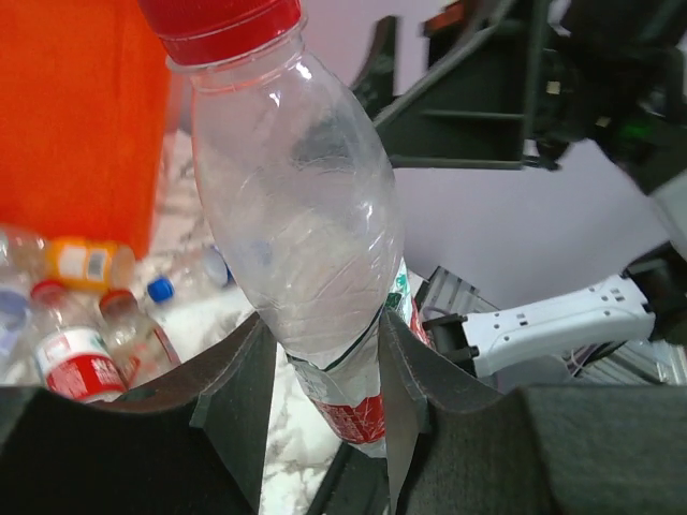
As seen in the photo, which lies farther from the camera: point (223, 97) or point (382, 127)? point (382, 127)
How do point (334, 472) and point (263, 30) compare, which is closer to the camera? point (263, 30)
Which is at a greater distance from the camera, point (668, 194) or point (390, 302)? point (668, 194)
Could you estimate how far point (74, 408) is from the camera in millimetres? 41
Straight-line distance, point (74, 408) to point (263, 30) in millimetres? 74
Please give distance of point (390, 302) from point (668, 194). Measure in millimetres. 295
